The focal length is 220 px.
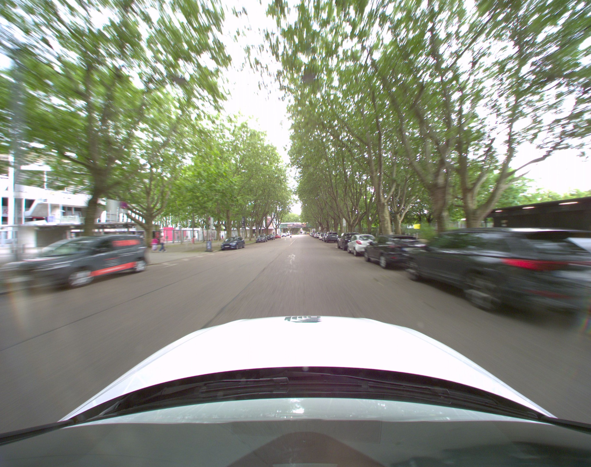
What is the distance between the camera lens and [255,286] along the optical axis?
6530 mm

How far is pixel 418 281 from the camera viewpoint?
704 centimetres

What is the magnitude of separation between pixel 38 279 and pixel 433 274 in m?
11.5

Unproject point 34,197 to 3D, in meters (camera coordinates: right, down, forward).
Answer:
(-74.48, -9.56, 62.14)

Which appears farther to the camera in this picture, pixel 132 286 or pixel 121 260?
pixel 121 260

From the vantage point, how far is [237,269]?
980 centimetres

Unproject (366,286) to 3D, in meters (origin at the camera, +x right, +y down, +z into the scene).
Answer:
(1.92, 1.55, 6.38)

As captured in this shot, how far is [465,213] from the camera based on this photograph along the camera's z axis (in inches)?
733

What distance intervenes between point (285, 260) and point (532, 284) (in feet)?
34.3

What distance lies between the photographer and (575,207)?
55.8 ft

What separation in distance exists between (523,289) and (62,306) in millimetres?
9600

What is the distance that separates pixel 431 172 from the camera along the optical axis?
38.0 feet

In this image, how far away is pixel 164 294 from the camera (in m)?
6.07

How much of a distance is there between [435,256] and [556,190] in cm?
7481

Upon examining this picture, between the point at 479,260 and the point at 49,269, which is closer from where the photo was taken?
the point at 479,260

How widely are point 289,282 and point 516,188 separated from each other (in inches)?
1549

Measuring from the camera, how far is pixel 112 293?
20.8ft

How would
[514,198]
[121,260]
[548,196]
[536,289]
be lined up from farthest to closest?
[548,196] → [514,198] → [121,260] → [536,289]

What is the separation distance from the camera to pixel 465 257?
4.94 metres

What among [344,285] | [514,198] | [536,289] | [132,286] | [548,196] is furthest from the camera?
[548,196]

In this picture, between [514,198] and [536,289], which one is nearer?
[536,289]

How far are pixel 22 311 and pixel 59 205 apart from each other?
81.1 meters

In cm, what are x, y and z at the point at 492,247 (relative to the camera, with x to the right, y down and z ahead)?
(380, 30, 436)
